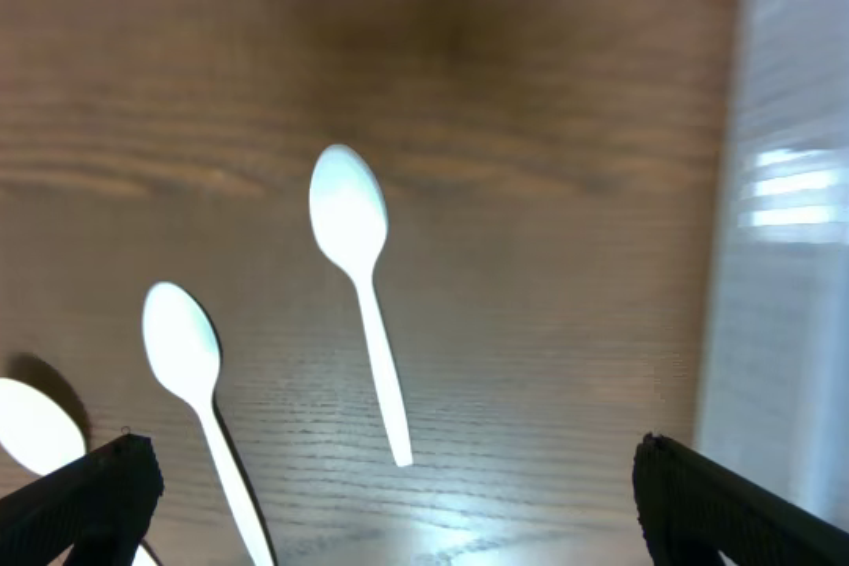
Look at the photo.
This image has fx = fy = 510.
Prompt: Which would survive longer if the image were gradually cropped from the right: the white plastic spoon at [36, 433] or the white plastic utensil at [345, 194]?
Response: the white plastic spoon

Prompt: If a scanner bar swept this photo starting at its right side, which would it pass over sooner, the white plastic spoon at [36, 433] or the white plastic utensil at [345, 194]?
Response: the white plastic utensil

